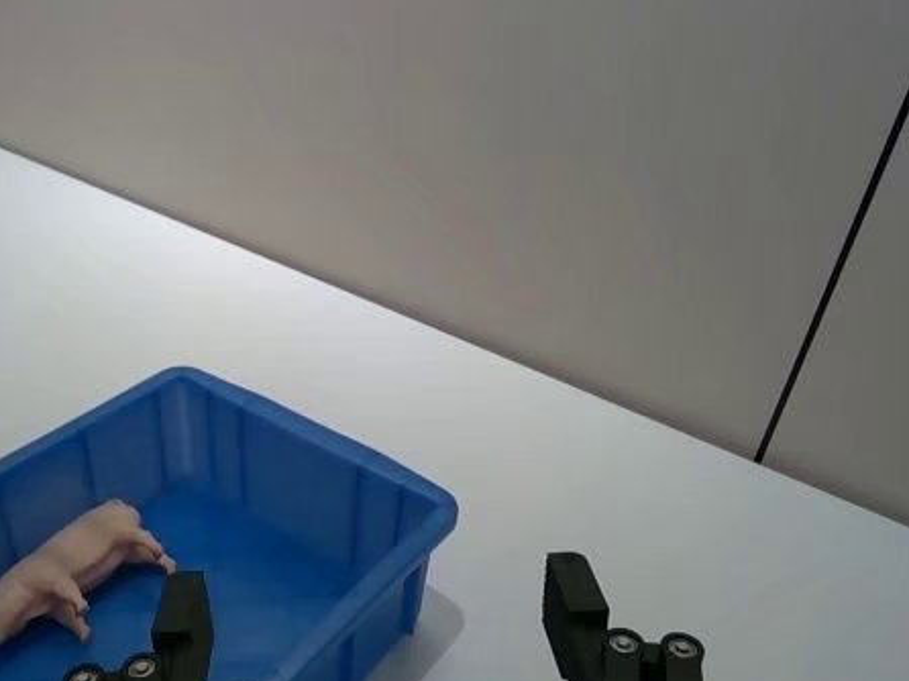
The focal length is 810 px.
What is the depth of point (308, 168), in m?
0.656
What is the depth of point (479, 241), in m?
0.581
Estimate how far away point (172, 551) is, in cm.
41.1
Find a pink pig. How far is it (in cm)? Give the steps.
Position in the image: (45, 582)
Endpoints: (42, 545), (89, 631)
Apparent span = √((89 - 42)² + (631 - 545)²) = 98 px
Physical span ≈ 4.5 cm
Depth = focal length × physical span / apparent span = 810 × 4.5 / 98 = 37.2 cm
